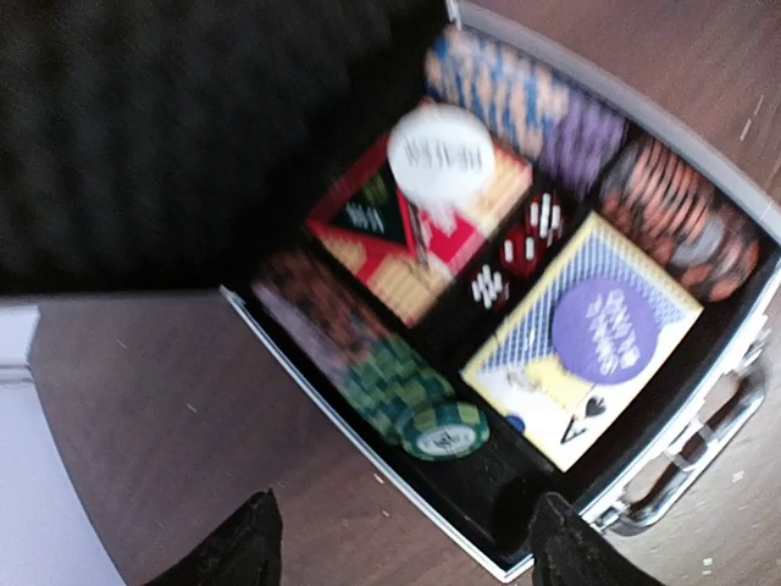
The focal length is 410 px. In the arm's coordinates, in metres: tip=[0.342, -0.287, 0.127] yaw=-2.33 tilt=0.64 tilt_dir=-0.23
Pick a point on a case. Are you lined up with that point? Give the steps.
Case: pixel (478, 497)
Spot straight below the gripper: (477, 443)
Offset right in the image ≈ 0.000 m
Offset up in the image ≈ -0.029 m
Image right, in the arm's axes = (cos(yaw), sin(yaw)) = (cos(-2.33), sin(-2.33)) = (-0.688, -0.725)
Image up, in the arm's axes = (-sin(yaw), cos(yaw)) = (0.725, -0.688)
Move = offset right × image right + offset up × image up = 0.000 × (-0.688, -0.725) + (-0.029) × (0.725, -0.688) = (-0.021, 0.020) m
Goal = tip + move = (0.342, -0.287) + (-0.021, 0.020) = (0.321, -0.267) m
Length of the move = √((-0.021)² + 0.020²) = 0.029 m
Lined up (within 0.02 m)? 0.029 ≥ 0.02, so no
